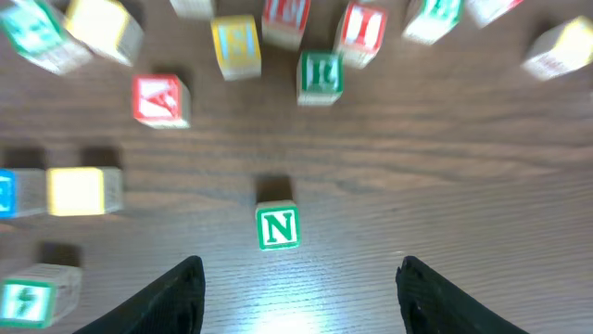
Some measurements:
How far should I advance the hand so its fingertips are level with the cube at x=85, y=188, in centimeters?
approximately 9.8 cm
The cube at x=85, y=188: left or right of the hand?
left
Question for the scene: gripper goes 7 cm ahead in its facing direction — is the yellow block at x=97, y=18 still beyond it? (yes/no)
yes
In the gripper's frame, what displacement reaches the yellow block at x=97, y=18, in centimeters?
13.1 cm left, 7.4 cm up and 14.8 cm forward
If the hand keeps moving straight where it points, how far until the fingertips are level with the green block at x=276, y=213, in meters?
approximately 0.104 m
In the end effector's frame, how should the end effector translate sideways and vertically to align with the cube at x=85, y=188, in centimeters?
13.8 cm left and 2.6 cm down
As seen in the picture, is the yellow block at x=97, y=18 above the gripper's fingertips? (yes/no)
yes
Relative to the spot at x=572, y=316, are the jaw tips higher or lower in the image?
higher
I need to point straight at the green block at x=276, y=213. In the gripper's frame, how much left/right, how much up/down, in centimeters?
1.5 cm left and 4.9 cm down
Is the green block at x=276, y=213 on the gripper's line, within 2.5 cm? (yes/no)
no
